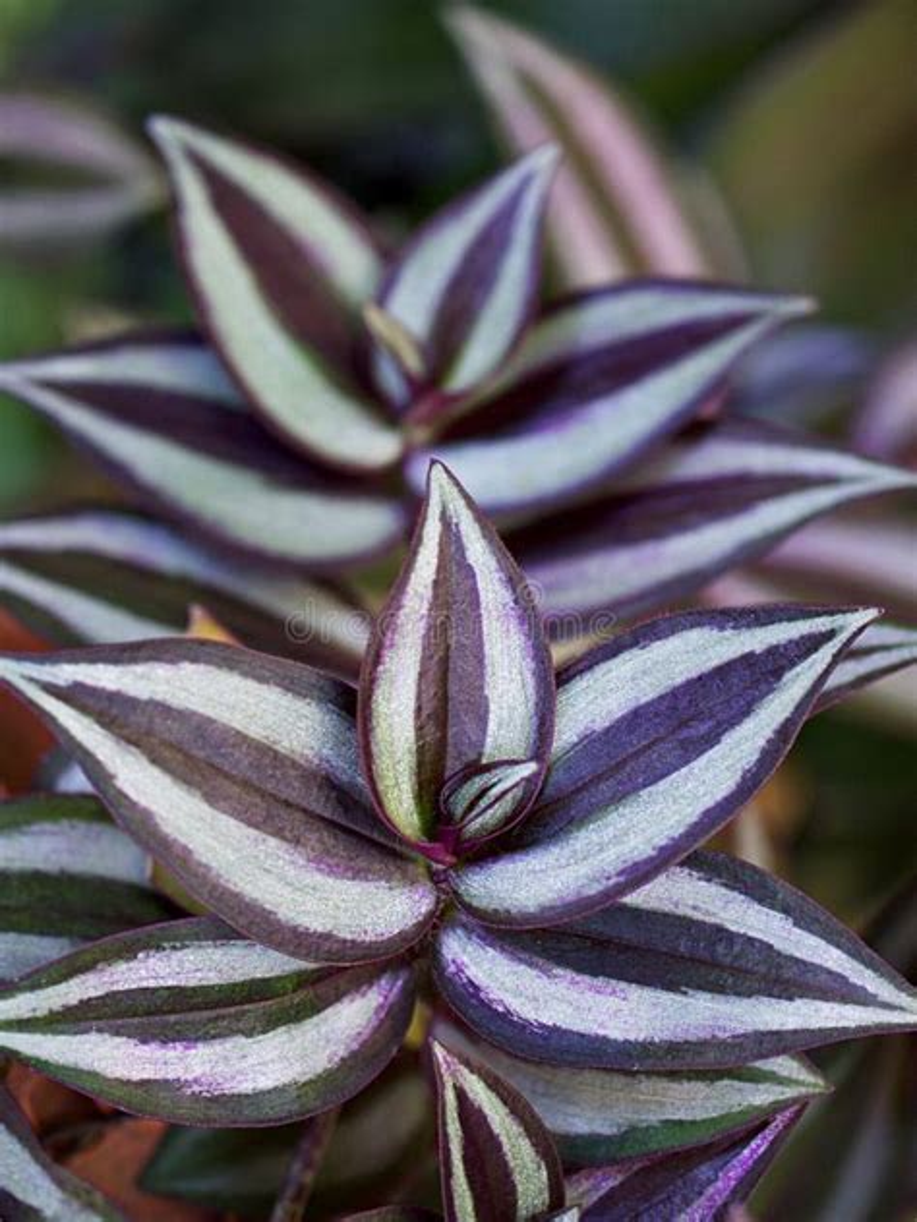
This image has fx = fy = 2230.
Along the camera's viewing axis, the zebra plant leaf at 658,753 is 193 millimeters out.
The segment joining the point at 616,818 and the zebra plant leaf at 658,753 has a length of 7 millimeters.
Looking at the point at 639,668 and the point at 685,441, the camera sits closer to the point at 639,668.
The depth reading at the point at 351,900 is 193 millimeters.
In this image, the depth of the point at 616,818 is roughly 192 millimeters.
